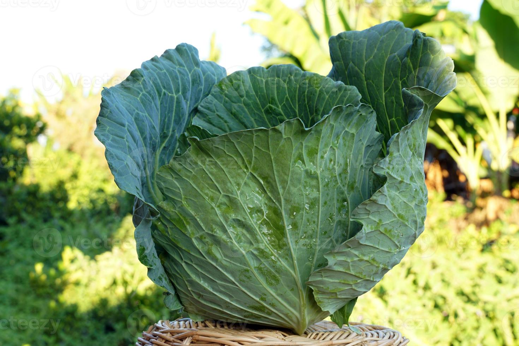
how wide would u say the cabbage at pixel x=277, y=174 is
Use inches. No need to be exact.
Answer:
11in
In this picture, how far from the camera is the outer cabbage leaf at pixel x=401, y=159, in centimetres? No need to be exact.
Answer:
50cm
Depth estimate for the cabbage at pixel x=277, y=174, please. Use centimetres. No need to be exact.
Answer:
50cm
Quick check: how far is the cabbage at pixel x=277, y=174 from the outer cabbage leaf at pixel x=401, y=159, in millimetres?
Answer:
101mm
